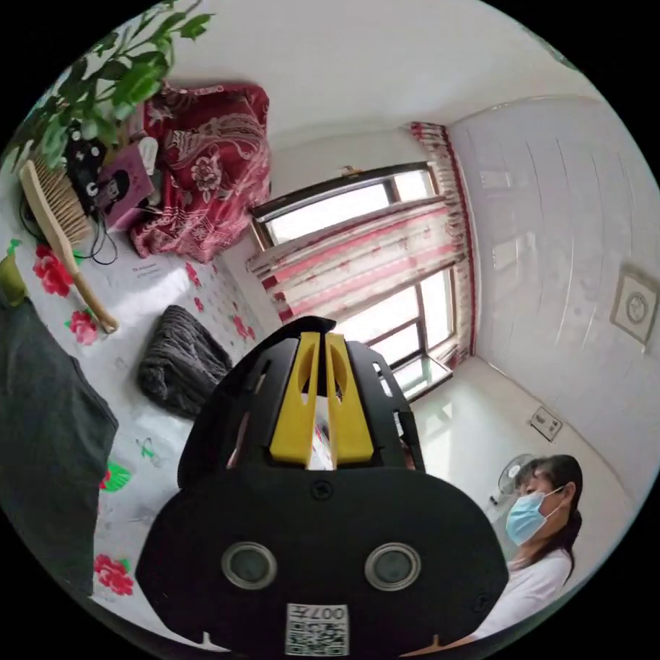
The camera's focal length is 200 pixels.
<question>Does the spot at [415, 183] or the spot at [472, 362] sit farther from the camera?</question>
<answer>spot at [472, 362]</answer>
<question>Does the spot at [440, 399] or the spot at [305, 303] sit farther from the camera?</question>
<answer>spot at [440, 399]</answer>
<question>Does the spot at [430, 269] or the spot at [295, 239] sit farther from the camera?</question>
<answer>spot at [430, 269]</answer>
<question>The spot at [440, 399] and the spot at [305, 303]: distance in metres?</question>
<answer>3.39</answer>
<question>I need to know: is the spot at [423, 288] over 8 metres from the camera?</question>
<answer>no</answer>
